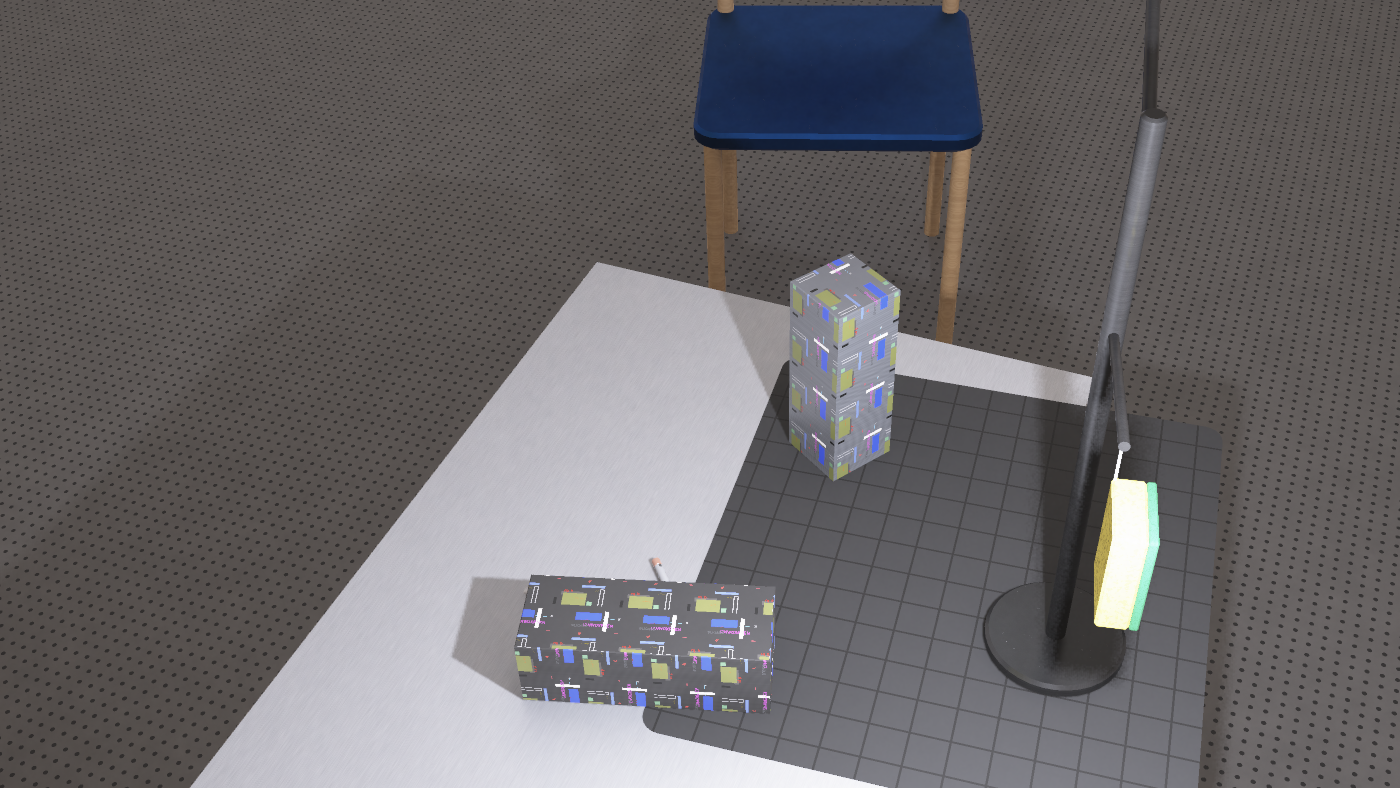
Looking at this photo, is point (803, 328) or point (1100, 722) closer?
point (1100, 722)

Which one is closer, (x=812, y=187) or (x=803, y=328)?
(x=803, y=328)

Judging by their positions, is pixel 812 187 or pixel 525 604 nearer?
pixel 525 604

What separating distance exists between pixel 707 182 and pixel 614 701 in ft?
4.113

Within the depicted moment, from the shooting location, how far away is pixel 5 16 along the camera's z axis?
3.647 metres

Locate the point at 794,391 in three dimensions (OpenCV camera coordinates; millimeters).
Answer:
(89, -2, 1430)

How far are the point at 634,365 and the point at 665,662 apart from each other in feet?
1.456

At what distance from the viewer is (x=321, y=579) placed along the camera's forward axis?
2.258m

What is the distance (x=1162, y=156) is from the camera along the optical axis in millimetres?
3031

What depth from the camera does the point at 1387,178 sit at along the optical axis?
116.05 inches

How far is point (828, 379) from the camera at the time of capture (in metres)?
1.367

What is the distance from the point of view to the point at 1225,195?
2923 millimetres

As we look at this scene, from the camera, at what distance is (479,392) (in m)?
2.563

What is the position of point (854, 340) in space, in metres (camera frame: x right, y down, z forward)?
(0.137, -0.047, 1.338)

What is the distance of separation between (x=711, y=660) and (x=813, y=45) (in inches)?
59.49

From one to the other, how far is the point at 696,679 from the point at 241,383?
160.7 centimetres

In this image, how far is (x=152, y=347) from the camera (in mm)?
2682

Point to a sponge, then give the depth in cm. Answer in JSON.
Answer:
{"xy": [1126, 554], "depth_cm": 93.9}
